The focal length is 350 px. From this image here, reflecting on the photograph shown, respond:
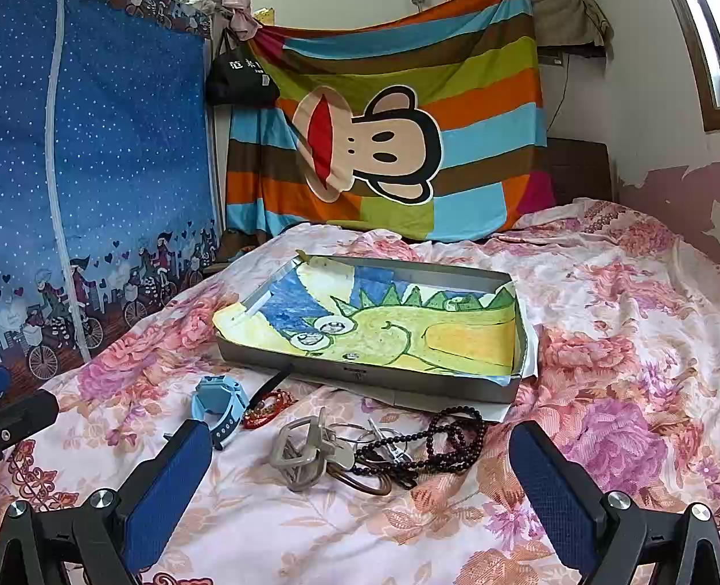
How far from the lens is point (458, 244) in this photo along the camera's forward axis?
1071 mm

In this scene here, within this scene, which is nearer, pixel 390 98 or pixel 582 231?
pixel 582 231

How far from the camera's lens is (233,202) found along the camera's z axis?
1.513 meters

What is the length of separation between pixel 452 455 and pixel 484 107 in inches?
63.92

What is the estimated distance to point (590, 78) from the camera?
4.669 ft

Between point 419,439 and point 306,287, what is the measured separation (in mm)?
327

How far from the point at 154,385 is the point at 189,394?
0.046m

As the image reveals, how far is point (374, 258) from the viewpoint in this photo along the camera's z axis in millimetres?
568

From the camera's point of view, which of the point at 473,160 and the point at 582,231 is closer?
the point at 582,231

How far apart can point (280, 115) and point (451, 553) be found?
68.36 inches

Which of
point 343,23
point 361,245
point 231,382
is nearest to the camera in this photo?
point 231,382

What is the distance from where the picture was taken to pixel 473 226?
4.195ft

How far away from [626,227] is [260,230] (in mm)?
1499

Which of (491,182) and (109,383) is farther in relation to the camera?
(491,182)

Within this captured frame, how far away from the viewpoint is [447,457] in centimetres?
26.6

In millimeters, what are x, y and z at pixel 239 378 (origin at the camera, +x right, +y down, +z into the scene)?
(-134, 94, 368)

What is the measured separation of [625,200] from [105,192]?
2.273 m

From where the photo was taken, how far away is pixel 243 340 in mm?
420

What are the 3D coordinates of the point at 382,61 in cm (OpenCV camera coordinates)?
(11.7, -117.6, 150.5)

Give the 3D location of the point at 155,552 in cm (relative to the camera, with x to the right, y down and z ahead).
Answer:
(-4.9, 6.1, 5.6)

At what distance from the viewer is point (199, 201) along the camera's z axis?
4.213ft

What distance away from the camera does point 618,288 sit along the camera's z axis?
0.573 meters

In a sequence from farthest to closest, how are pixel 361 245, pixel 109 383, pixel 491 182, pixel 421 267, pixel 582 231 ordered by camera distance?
1. pixel 491 182
2. pixel 582 231
3. pixel 361 245
4. pixel 421 267
5. pixel 109 383
